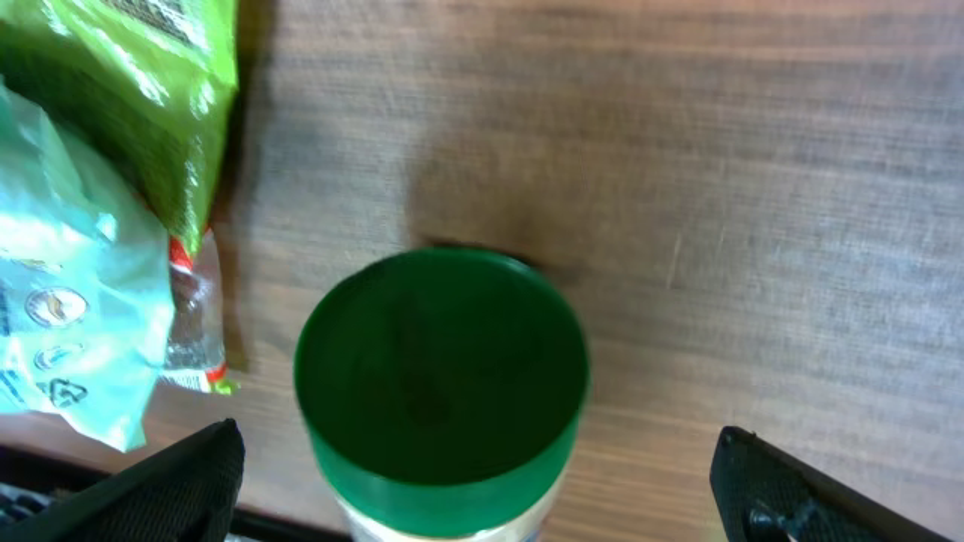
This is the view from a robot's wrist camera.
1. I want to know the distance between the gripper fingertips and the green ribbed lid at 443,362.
Roughly 2.1 cm
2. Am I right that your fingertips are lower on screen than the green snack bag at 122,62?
Yes
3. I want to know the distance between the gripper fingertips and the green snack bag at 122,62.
Roughly 11.6 cm
